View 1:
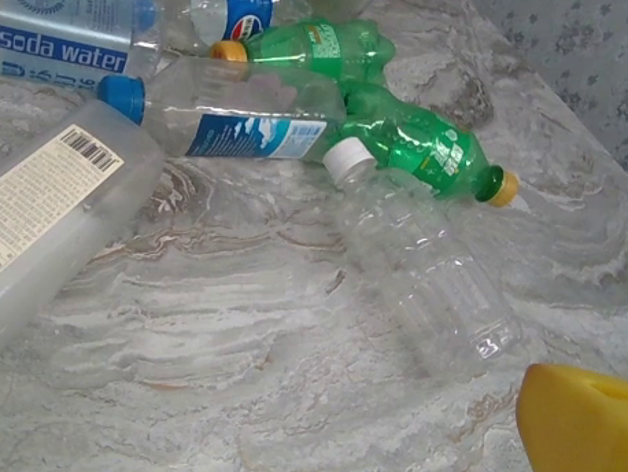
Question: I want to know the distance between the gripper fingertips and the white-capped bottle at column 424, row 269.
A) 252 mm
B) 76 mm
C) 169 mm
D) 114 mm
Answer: A

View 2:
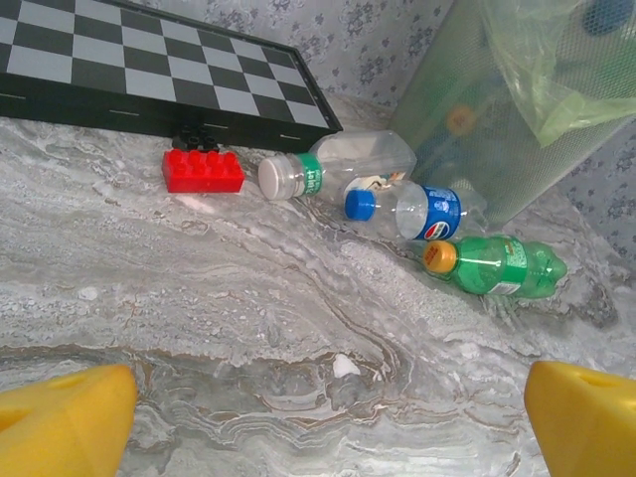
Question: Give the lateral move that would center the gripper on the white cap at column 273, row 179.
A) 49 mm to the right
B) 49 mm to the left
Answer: B

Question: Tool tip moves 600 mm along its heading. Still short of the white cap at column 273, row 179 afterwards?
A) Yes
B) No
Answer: B

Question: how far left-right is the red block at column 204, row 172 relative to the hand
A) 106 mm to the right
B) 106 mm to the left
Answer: B

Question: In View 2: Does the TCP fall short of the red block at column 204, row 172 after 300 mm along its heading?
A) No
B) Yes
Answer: A

